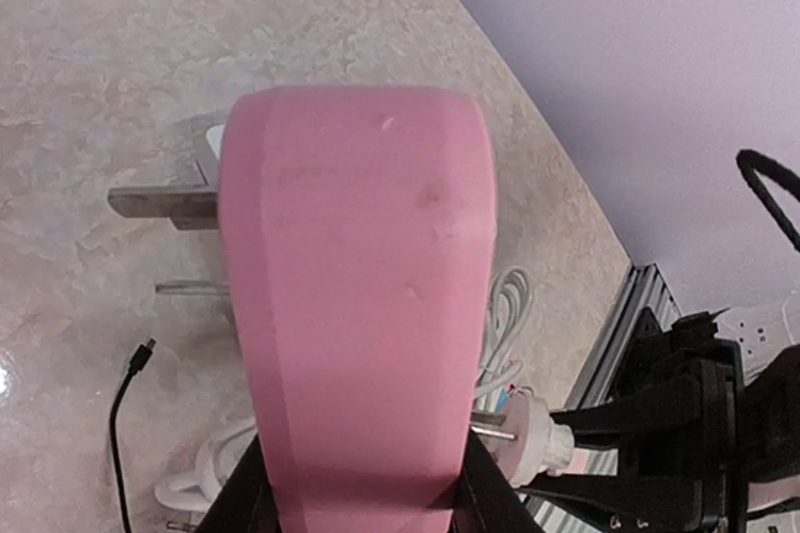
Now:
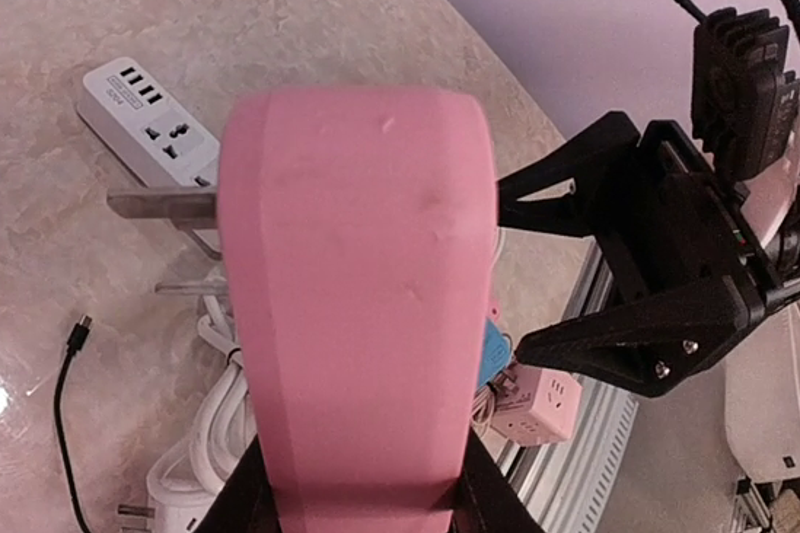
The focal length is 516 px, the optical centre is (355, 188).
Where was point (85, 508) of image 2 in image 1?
[130, 521]
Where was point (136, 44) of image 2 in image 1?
[212, 73]
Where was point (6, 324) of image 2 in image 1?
[69, 337]
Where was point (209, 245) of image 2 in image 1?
hidden
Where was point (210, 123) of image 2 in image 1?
hidden
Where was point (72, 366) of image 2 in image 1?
[131, 385]
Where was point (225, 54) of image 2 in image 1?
hidden
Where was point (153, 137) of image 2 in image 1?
hidden
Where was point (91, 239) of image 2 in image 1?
[158, 263]
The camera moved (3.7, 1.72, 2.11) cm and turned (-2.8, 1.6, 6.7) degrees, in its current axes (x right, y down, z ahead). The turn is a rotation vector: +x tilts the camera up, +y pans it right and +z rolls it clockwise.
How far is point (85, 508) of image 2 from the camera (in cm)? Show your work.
Same point in image 1: (130, 521)
Lens distortion: too large to triangulate
Depth ≈ 23.0 cm
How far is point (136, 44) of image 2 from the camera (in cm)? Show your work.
Same point in image 1: (212, 73)
Lens distortion: too large to triangulate
Depth ≈ 39.4 cm
